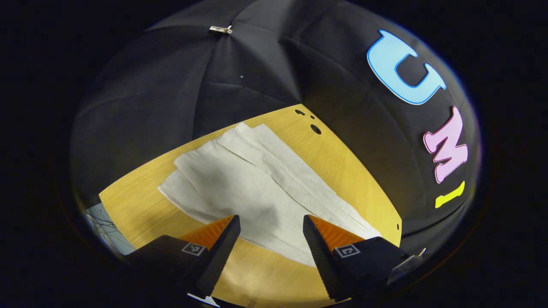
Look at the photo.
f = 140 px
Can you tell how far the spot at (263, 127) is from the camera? Somewhere near 31.7 cm.
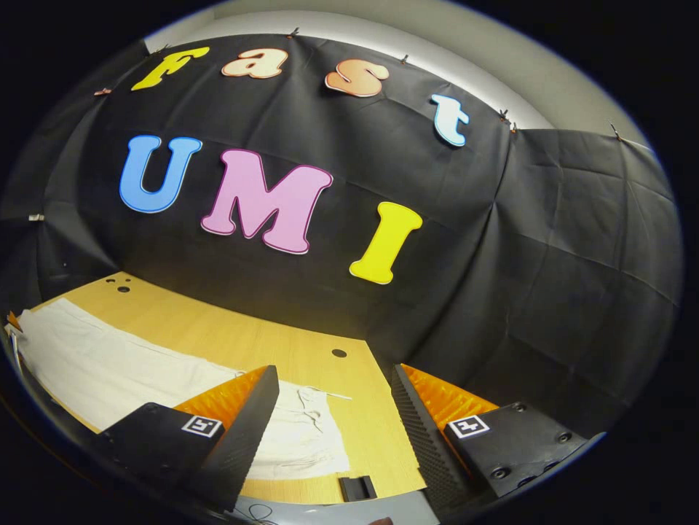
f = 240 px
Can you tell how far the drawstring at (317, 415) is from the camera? Somewhere near 42.0 cm.
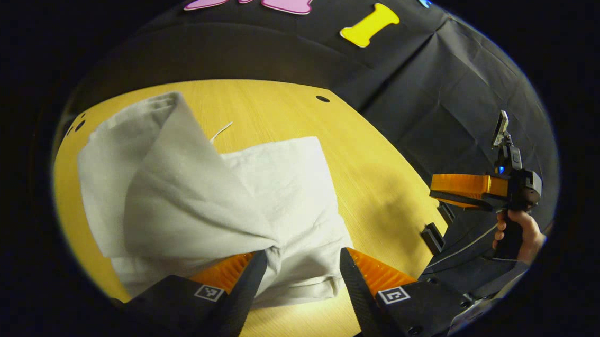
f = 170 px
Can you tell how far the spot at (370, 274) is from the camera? Somewhere near 8.5 cm.
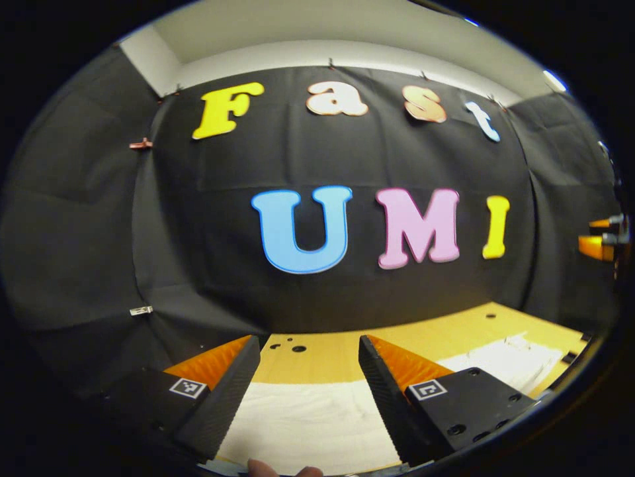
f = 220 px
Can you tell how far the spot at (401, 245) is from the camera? Somewhere near 73.1 cm.
